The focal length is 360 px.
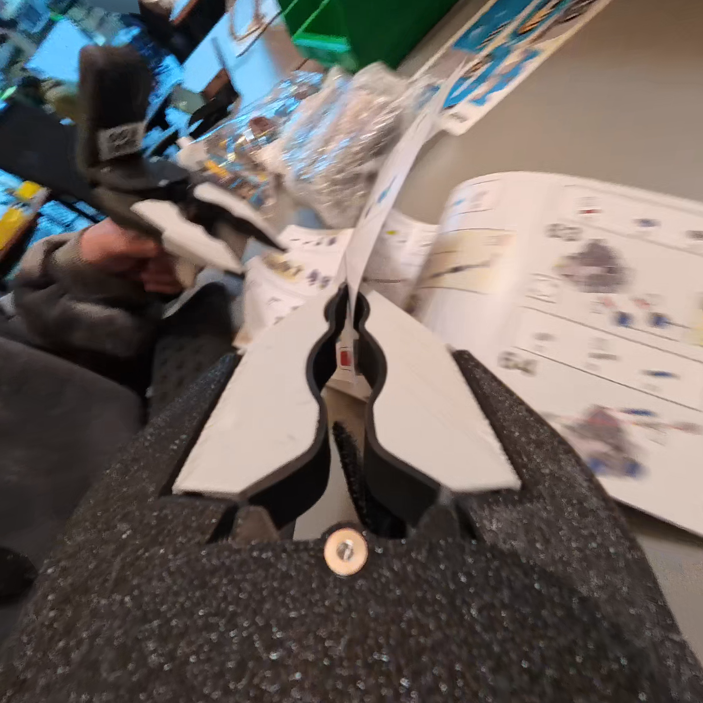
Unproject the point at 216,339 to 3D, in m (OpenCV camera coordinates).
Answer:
(-0.122, -0.014, 0.328)

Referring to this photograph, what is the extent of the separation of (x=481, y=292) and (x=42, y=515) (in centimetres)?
31.4

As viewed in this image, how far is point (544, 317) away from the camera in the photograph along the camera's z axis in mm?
145

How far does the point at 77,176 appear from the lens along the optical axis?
100.3cm

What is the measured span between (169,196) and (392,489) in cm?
32.0

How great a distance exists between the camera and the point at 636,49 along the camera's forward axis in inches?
8.29

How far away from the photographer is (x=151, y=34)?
7.978ft

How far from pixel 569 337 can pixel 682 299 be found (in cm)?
4.8

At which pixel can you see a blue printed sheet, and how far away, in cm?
[527,28], 27.6 cm

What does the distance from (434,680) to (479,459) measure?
35 millimetres

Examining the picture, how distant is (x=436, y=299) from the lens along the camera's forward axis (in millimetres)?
169

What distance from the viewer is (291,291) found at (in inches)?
12.62

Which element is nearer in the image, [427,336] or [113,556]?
[113,556]

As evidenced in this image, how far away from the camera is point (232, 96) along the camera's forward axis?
682mm

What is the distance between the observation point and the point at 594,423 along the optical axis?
138mm

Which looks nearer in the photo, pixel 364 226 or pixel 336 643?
pixel 336 643

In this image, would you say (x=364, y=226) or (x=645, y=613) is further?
(x=364, y=226)

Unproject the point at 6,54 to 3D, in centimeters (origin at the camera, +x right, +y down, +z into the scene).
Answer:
(-436.9, -379.0, 424.9)
